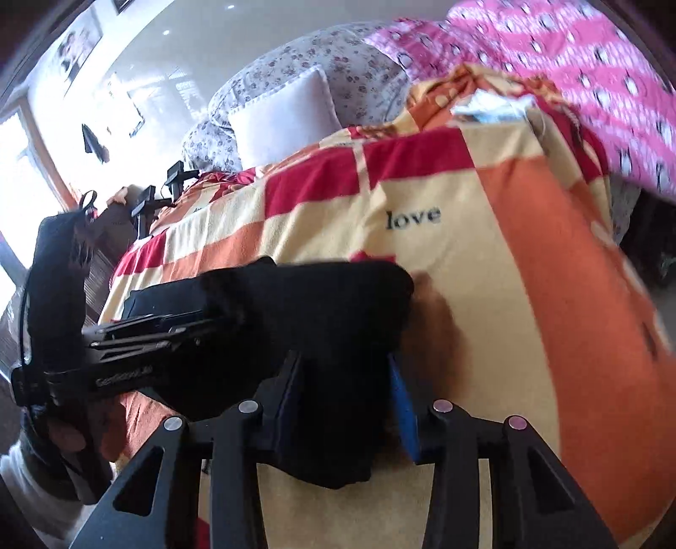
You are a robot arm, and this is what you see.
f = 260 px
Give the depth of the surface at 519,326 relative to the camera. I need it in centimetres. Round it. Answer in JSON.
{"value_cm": 13}
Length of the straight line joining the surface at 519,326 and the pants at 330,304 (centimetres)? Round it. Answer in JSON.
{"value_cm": 12}
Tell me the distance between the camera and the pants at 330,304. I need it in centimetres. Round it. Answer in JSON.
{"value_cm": 15}
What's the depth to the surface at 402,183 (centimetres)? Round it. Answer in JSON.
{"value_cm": 25}
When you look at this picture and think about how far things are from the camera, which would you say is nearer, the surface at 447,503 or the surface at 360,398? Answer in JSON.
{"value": "surface at 447,503"}
